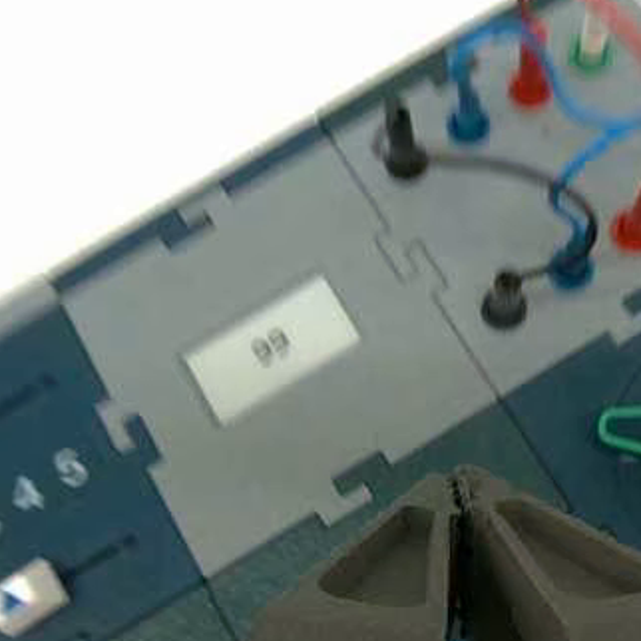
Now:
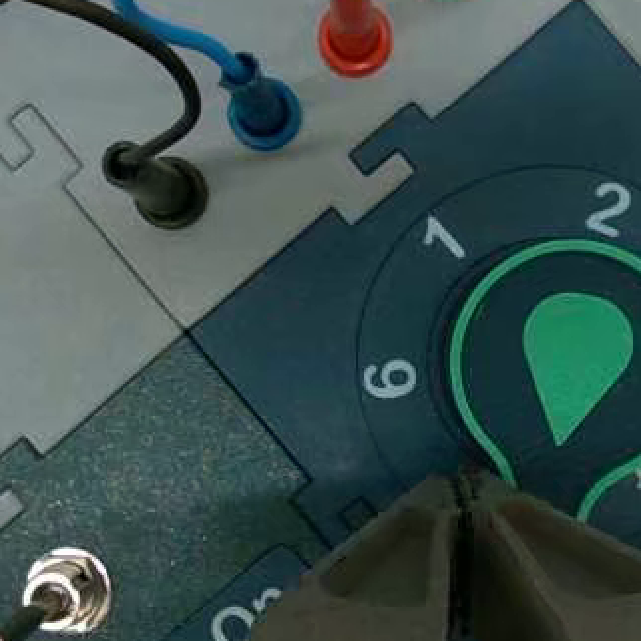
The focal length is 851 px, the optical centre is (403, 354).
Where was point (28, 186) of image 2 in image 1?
[411, 291]
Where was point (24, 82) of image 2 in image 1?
[420, 230]
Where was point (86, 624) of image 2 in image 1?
hidden
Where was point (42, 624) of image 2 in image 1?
hidden
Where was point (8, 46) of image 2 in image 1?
[413, 208]
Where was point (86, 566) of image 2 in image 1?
hidden
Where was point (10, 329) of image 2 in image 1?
[384, 380]
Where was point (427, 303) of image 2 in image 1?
out of view
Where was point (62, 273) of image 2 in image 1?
[424, 350]
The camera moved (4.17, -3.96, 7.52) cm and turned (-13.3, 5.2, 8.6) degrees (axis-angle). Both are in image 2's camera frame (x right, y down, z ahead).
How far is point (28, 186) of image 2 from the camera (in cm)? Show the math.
In image 1: (411, 291)
Lens distortion: small
Without the rotation = (411, 291) rotated by (13.3, -5.2, -8.6) degrees = (307, 91)
Shift in x = 307 − 28 = 279 px
Pixels from centre = 307 − 403 = -96 px
Depth = (focal length × move right − pixels from centre × move ahead) ÷ shift = (851 × 4.17 − (-96) × 7.52) ÷ 279 = (3548.67 − (-721.92)) ÷ 279 = 4270.59 ÷ 279 = 15.3 cm
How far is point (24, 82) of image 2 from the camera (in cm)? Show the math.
In image 1: (420, 230)
Lens distortion: small
Without the rotation = (420, 230) rotated by (13.3, -5.2, -8.6) degrees = (306, 22)
Shift in x = 306 − 24 = 282 px
Pixels from centre = 306 − 403 = -97 px
Depth = (focal length × move right − pixels from centre × move ahead) ÷ shift = (851 × 4.17 − (-97) × 7.52) ÷ 282 = (3548.67 − (-729.44)) ÷ 282 = 4278.11 ÷ 282 = 15.2 cm
